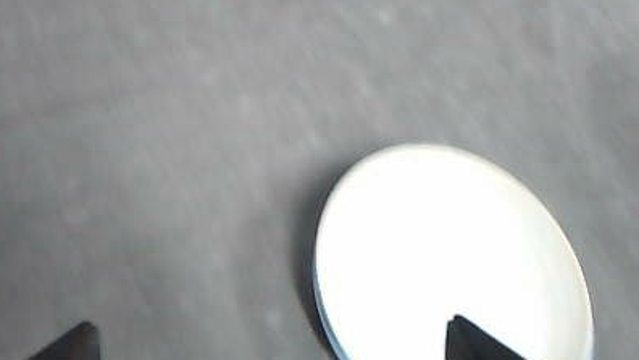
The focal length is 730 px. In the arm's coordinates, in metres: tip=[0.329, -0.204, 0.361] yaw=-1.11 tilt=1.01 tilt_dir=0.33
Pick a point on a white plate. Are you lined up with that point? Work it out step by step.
White plate: at (452, 281)
Where the gripper would land if it went straight down: below the image
Error right in the image ≈ 0.198 m
Error up in the image ≈ 0.197 m
Image right, in the arm's axes = (cos(yaw), sin(yaw)) = (cos(-1.11), sin(-1.11)) = (0.445, -0.896)
Image up, in the arm's axes = (-sin(yaw), cos(yaw)) = (0.896, 0.445)
Move = error right * image right + error up * image up = 0.198 * (0.445, -0.896) + 0.197 * (0.896, 0.445) = (0.265, -0.090) m
Target = tip + move = (0.329, -0.204) + (0.265, -0.090) = (0.594, -0.294) m
Distance to move = sqrt(0.265^2 + (-0.090)^2) = 0.280 m
Lined up (within 0.02 m)? 0.280 >= 0.02, so no
